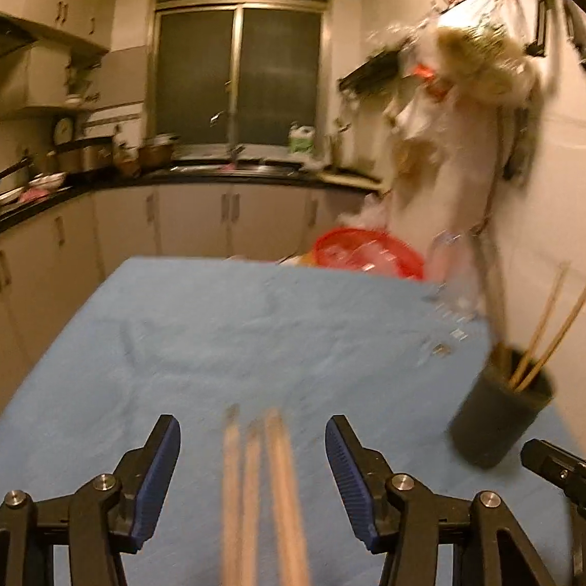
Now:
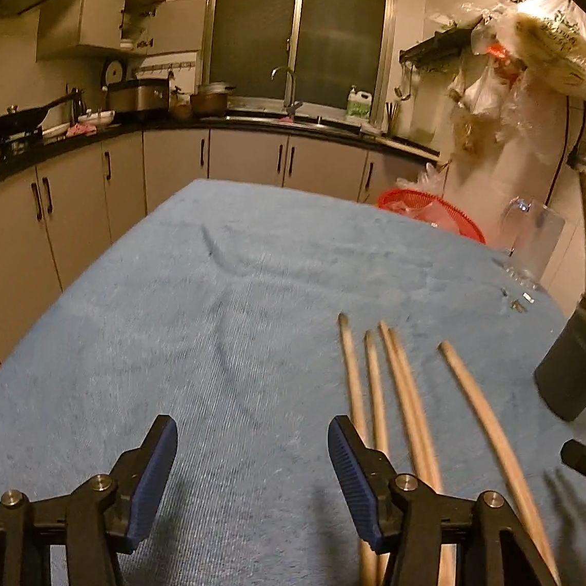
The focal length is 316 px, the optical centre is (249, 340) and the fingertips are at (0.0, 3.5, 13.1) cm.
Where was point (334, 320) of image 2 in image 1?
[224, 413]
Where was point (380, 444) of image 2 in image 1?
[248, 529]
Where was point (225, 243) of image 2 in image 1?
[140, 340]
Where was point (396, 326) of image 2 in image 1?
[285, 411]
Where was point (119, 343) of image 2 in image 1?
[52, 448]
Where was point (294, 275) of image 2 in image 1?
[197, 367]
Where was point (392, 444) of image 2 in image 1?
[262, 527]
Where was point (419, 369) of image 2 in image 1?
[303, 452]
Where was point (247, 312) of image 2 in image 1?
[148, 415]
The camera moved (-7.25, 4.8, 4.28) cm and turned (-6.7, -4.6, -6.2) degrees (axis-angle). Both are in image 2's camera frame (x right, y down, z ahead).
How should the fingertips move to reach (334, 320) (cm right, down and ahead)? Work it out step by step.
In image 1: (224, 413)
Lens distortion: small
Corrected for the turn = (224, 413) rotated by (6.7, 4.6, 6.2) degrees = (244, 373)
Disparity in x = 244 - 334 = -90 px
Pixels from centre = 244 - 249 = -5 px
Depth = (focal length * move right - pixels from centre * move ahead) / disparity = (316 * (-7.25) - (-5) * 4.28) / (-90) = (-2291 - (-21.4)) / (-90) = -2269.6 / (-90) = 25.2 cm
Right of the camera ~ 6.9 cm
Down from the camera ~ -1.7 cm
From the fingertips = (right, down, depth) - fingertips = (6.9, -1.7, 25.2) - (0.0, 3.5, 13.1) = (6.9, -5.2, 12.1) cm
Between the fingers? no
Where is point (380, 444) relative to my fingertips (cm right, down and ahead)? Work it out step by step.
In image 1: (248, 529)
Lens distortion: too large to triangulate
Estimated depth ~ 16.3 cm
Right of the camera ~ 7.5 cm
Down from the camera ~ 5.9 cm
From the fingertips = (right, down, depth) - fingertips = (7.5, 5.9, 16.3) - (0.0, 3.5, 13.1) = (7.5, 2.4, 3.2) cm
Between the fingers? no
